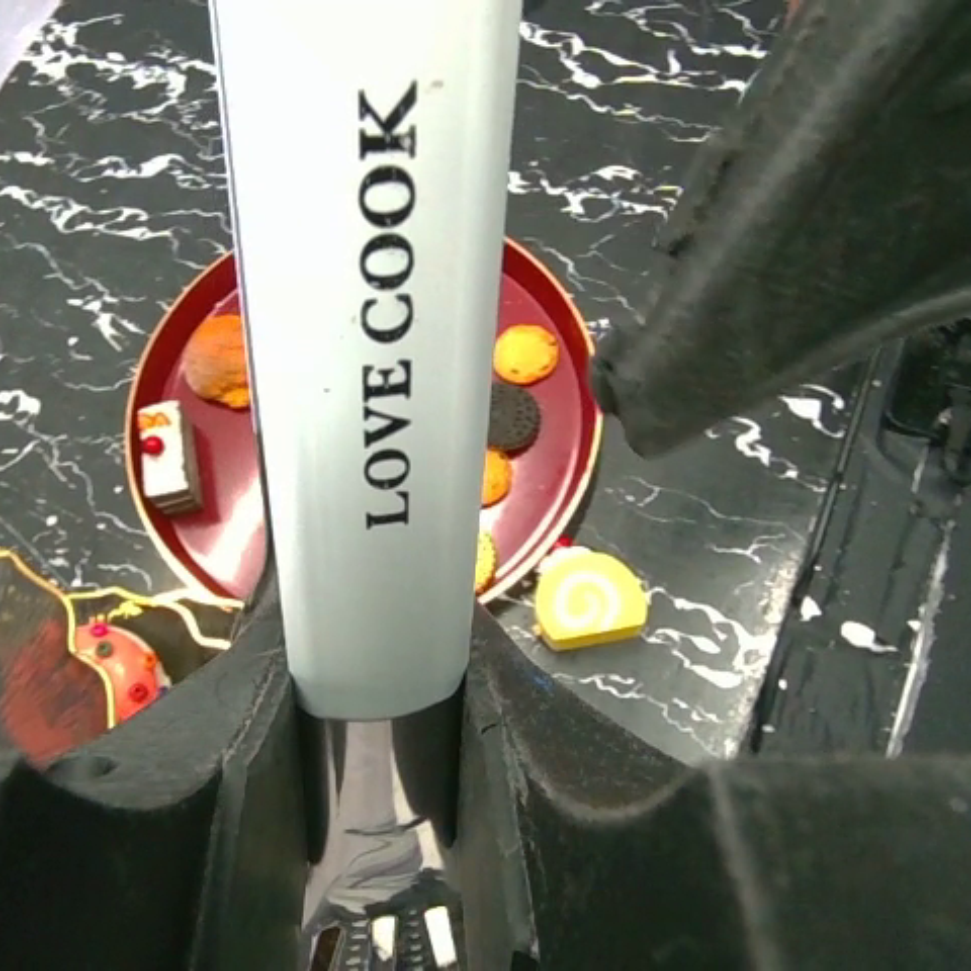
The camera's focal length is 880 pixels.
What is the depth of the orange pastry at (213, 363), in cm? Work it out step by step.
Physical size ≈ 5.6 cm
Opposite edges: (210, 319), (217, 402)
Apparent size = √((217 − 210)² + (402 − 319)²) = 83 px
Distance from the camera = focal length × physical size ÷ apparent size = 880 × 5.6 ÷ 83 = 59.4 cm
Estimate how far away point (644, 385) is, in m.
0.08
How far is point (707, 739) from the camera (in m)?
0.48
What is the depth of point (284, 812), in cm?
9.6
